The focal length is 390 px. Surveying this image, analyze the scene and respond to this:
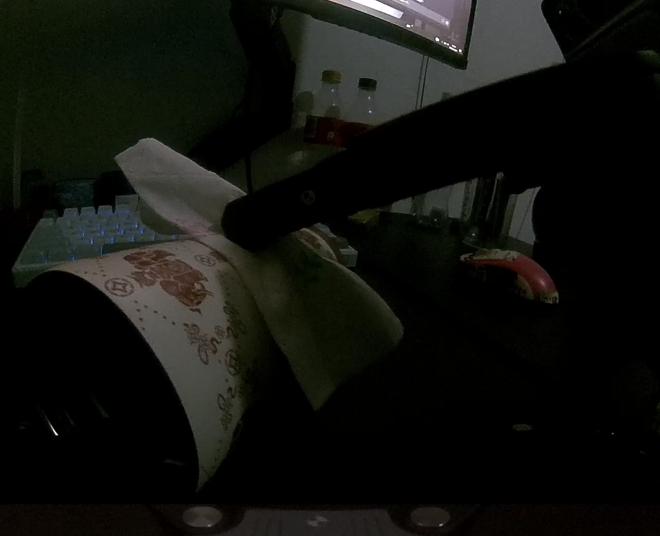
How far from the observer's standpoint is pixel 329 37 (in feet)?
1.682

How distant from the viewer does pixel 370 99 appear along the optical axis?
53.2 cm

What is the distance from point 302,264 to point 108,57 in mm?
436

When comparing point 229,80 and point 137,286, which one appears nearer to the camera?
point 137,286

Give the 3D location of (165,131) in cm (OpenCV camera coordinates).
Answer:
(-20.2, -17.3, 43.4)

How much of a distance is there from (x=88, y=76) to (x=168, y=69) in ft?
0.336

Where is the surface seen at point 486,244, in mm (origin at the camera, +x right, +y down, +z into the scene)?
(208, -34, 490)

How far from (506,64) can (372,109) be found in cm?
44.0

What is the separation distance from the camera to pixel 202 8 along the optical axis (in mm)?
396

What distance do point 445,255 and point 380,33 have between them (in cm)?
25.9

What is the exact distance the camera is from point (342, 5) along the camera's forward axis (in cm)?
30.3

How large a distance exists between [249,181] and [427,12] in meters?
0.310

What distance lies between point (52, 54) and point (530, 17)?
972 mm

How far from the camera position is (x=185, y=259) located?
105 millimetres

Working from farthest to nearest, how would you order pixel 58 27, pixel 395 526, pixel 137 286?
pixel 58 27 > pixel 137 286 > pixel 395 526

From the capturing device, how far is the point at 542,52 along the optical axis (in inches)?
30.45

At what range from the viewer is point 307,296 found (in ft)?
0.411

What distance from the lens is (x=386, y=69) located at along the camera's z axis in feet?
1.907

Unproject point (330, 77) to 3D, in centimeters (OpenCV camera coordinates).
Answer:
(0.2, -26.1, 48.8)

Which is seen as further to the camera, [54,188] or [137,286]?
[54,188]

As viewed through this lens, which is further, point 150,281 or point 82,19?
point 82,19

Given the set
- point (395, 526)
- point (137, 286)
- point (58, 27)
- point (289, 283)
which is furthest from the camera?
point (58, 27)

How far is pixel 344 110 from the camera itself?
54.4cm
